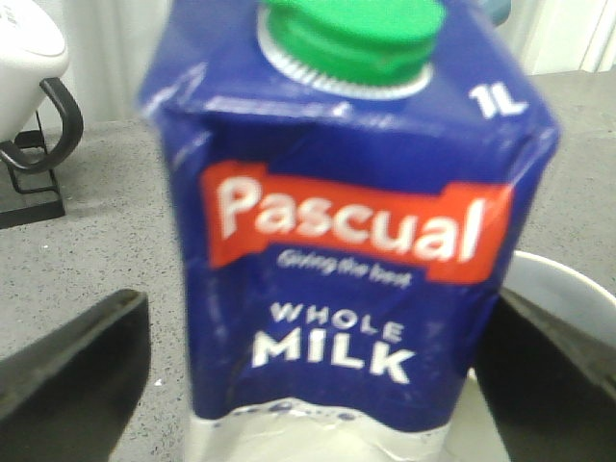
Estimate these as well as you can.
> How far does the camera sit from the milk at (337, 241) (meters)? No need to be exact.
0.09
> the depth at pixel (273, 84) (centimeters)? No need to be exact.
8
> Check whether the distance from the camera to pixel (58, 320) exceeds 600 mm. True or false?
false
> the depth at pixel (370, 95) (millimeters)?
82
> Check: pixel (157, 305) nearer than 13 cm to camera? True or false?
false
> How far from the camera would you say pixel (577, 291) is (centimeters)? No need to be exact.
20
